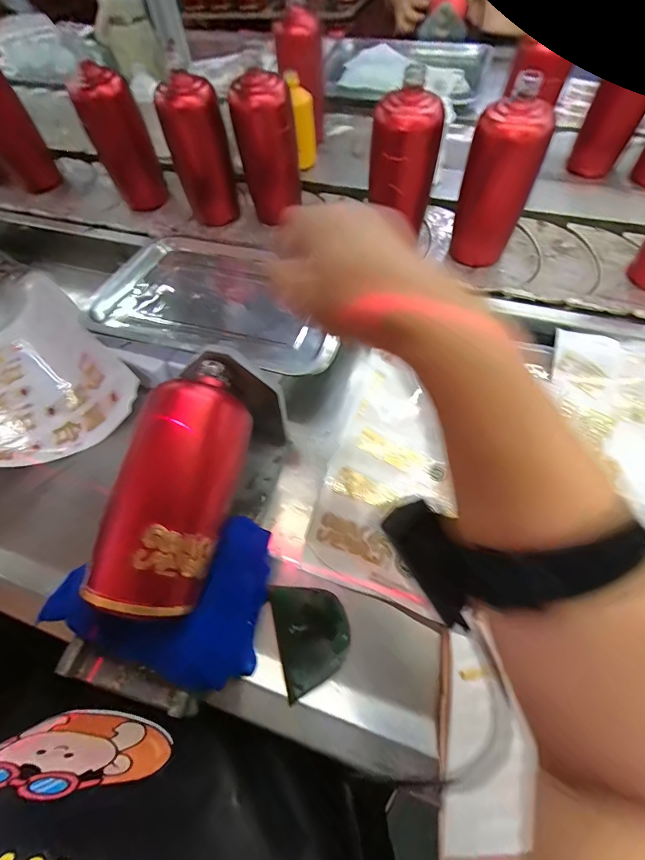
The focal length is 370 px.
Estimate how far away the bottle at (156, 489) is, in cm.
27.9
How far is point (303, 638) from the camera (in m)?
0.300
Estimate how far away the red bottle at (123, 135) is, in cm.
56.1
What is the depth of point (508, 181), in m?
0.422
